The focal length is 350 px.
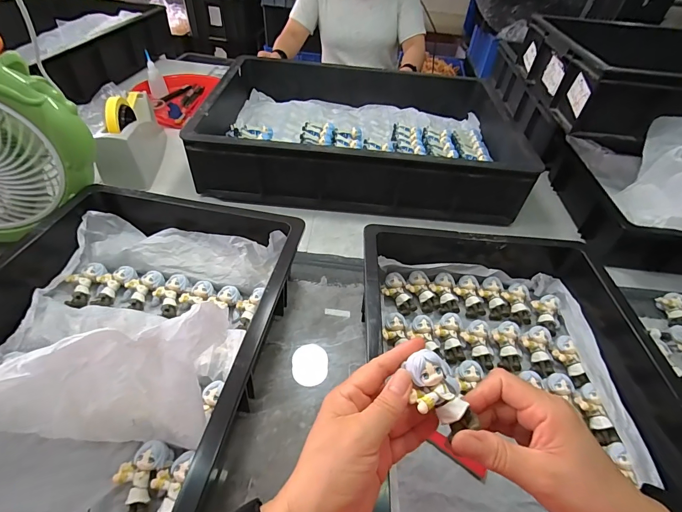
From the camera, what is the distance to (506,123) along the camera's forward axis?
0.68 meters

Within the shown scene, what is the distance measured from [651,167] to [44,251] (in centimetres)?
92.2

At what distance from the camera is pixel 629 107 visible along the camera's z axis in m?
0.59

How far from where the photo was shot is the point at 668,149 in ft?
1.93

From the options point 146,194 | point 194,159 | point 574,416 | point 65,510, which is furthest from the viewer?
point 194,159

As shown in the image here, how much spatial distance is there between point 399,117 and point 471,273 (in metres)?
0.49

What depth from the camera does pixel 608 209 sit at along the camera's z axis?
1.836 ft

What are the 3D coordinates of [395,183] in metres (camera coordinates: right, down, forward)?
(0.091, -0.122, 0.593)

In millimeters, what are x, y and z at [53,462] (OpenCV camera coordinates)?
(-267, 192, 329)

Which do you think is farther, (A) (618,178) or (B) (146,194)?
(A) (618,178)

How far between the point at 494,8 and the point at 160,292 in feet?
6.65

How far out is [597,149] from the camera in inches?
27.73

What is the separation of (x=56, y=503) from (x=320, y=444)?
0.28 metres

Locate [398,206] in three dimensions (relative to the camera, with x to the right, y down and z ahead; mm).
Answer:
(103, -88, 631)

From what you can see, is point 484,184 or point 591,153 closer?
point 484,184

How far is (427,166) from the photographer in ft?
1.86

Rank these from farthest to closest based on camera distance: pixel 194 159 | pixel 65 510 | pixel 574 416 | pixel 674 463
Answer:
pixel 194 159 > pixel 674 463 > pixel 65 510 > pixel 574 416

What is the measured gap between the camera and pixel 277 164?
0.58 m

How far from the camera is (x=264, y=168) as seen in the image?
0.59 m

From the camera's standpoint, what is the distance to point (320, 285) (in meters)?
0.52

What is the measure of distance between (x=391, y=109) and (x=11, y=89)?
70.0cm

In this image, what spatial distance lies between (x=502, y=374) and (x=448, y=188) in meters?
0.40

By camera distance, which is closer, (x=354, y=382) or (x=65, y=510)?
(x=354, y=382)
